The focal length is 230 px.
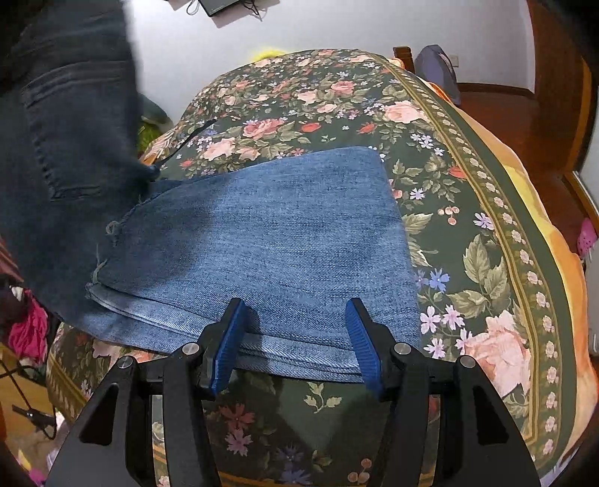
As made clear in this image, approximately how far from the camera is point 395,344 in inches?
3.02

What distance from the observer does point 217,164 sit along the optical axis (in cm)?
28.3

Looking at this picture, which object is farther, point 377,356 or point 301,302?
point 301,302

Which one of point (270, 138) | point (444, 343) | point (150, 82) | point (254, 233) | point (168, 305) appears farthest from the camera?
point (150, 82)

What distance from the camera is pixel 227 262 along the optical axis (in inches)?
5.92

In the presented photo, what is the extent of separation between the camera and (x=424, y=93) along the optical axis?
0.804 ft

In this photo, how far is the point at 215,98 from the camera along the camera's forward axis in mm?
578

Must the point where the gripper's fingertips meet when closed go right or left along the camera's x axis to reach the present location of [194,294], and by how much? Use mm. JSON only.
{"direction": "left", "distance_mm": 65}

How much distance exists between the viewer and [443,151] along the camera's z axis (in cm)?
18.8

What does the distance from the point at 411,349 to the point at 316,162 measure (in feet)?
0.518

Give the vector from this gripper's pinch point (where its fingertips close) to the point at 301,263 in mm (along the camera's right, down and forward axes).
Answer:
(3, -27, 15)

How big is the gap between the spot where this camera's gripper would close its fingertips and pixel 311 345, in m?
0.023

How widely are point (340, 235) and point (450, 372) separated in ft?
0.347

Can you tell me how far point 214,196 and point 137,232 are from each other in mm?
93

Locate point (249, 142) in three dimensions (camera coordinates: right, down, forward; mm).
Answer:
(-65, -154, 307)

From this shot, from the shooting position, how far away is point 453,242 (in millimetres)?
138

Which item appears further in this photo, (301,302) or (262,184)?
(262,184)

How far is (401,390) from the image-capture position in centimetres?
5.5

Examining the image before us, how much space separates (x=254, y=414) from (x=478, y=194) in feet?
0.750

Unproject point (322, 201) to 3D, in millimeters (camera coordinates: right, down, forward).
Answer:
(21, -34, 164)

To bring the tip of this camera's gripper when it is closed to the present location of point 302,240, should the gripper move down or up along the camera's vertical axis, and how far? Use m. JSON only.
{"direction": "up", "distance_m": 0.042}

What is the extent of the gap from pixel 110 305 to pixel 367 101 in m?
0.394

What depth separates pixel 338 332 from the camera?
0.382 feet

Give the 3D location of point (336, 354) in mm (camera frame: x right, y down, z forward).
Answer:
(22, 54, 109)

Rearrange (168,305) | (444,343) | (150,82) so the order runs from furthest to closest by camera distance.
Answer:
(150,82)
(168,305)
(444,343)

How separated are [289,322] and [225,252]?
2.64 inches

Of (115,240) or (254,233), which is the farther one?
(115,240)
